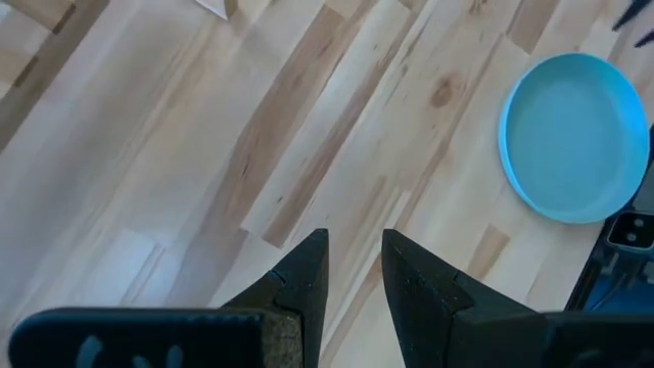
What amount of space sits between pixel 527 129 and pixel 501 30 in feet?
0.375

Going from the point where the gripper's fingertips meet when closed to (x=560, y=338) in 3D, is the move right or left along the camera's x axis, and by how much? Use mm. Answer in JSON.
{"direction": "right", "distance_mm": 16}

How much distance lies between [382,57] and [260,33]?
0.409ft

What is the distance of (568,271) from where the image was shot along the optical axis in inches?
14.92

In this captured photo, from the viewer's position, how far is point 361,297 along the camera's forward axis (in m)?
0.334

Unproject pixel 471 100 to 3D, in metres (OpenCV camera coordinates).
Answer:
(0.155, -0.094, 0.358)

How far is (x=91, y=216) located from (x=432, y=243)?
32.6cm

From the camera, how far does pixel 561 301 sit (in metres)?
0.377

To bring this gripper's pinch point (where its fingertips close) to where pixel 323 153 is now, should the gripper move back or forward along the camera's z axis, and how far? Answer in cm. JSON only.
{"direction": "forward", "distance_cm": 21.8}

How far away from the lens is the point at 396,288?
89mm

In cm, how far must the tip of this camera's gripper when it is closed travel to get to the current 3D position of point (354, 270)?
23.3

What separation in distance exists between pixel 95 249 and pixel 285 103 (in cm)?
21.5

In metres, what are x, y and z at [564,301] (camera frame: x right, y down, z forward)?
(0.272, 0.132, 0.378)

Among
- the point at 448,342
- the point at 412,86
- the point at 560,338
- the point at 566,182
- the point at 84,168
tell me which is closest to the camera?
the point at 560,338

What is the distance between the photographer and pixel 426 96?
348 millimetres

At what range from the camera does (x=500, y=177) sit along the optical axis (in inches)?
14.31

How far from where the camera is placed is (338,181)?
33.0cm

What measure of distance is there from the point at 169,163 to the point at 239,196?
0.229 ft

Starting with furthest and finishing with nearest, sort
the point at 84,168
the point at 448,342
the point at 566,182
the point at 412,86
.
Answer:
the point at 566,182, the point at 412,86, the point at 84,168, the point at 448,342

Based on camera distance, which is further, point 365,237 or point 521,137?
point 521,137

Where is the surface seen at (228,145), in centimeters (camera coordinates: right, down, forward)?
(-9.5, -3.9, 31.1)

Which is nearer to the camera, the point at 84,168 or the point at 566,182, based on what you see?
the point at 84,168

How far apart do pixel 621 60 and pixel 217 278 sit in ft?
1.717

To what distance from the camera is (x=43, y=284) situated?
28.1cm

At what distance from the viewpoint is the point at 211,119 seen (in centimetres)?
30.8

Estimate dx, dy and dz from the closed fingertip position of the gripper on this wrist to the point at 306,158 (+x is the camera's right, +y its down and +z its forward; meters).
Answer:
(-0.033, -0.046, 0.215)

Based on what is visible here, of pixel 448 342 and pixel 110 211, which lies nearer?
pixel 448 342
